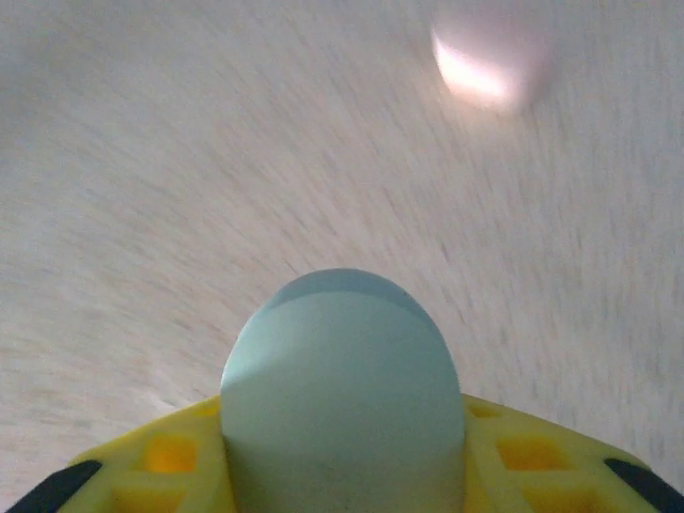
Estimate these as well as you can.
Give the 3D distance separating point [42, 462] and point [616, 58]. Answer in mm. 375
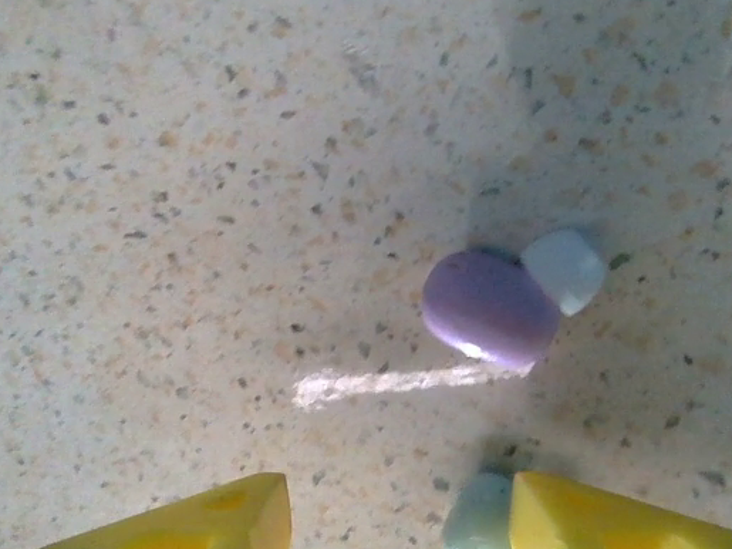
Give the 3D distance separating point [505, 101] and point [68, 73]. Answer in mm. 79
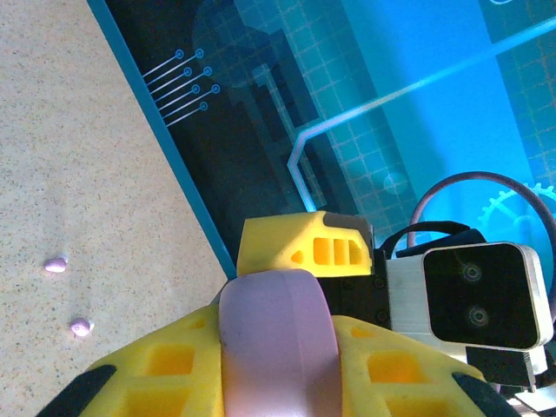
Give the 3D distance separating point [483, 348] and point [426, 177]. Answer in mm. 533
